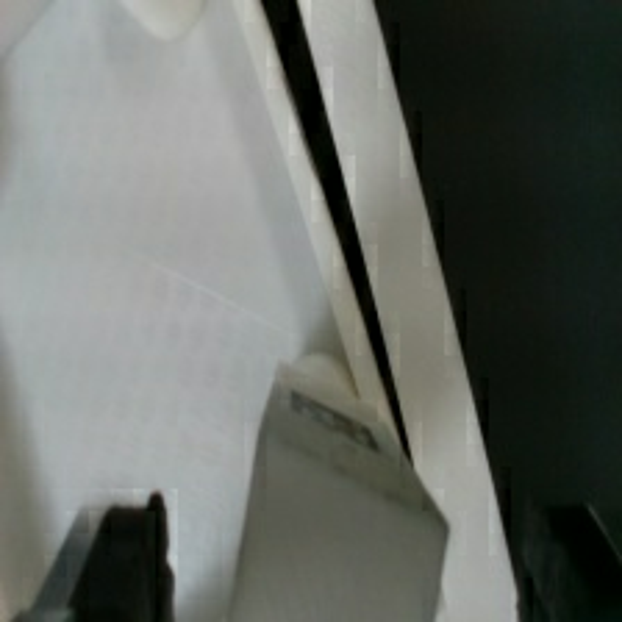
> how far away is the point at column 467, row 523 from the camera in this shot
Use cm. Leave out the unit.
13.0
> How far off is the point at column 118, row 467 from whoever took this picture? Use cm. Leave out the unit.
17.1
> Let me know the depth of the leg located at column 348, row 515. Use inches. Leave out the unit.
2.9
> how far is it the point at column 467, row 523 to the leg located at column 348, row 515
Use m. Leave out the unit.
0.071
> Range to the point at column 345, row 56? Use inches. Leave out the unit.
5.1
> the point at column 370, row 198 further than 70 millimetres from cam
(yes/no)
Yes.
